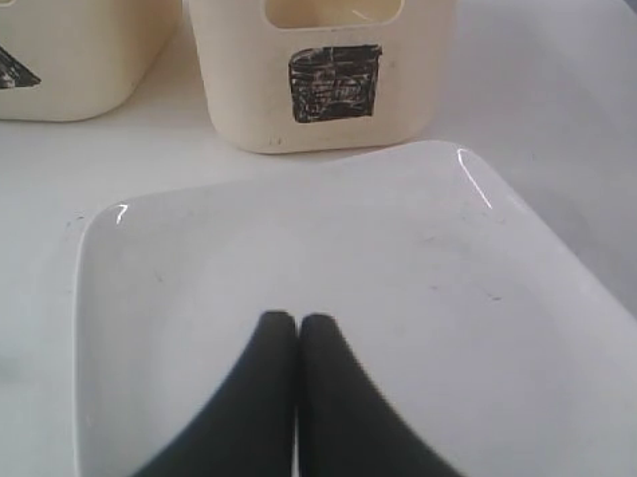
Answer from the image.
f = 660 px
<question>Tell me how far into the scene the surface at (145,209) sits, measured from the camera. Answer in m. Number only.</question>
<answer>0.413</answer>
<question>Camera distance of the surface at (128,19)? Answer in m. Number only.</question>
<answer>0.490</answer>
<question>Give the depth of the surface at (158,378) relative to the camera. Answer in m. Number only.</question>
<answer>0.324</answer>
